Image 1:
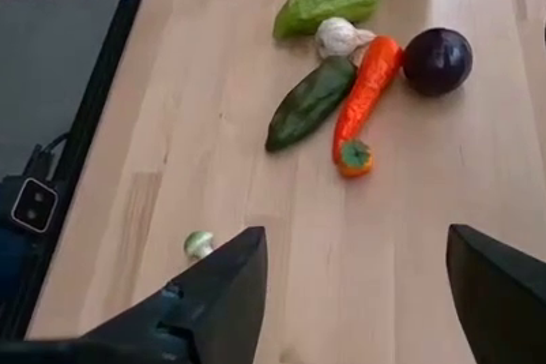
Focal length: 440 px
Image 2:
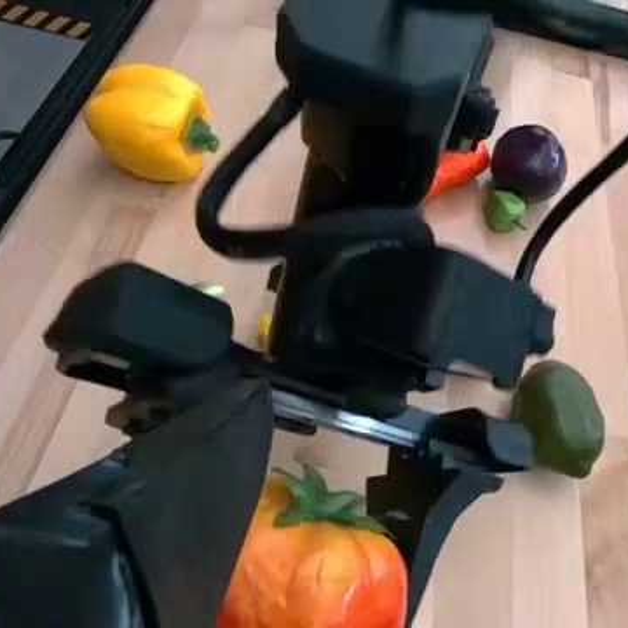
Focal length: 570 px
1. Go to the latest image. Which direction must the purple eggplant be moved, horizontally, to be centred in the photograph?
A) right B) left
B
